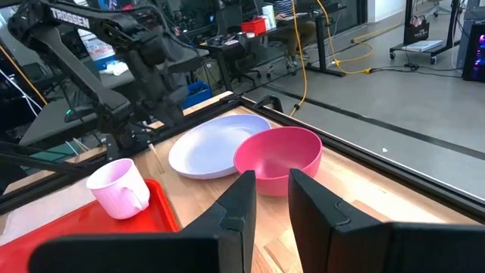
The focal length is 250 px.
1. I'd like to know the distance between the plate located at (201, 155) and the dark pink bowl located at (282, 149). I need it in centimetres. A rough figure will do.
23 centimetres
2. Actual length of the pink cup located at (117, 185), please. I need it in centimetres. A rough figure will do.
12 centimetres
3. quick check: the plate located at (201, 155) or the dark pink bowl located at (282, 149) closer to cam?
the dark pink bowl
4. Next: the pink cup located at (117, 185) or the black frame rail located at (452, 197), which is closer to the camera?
the black frame rail
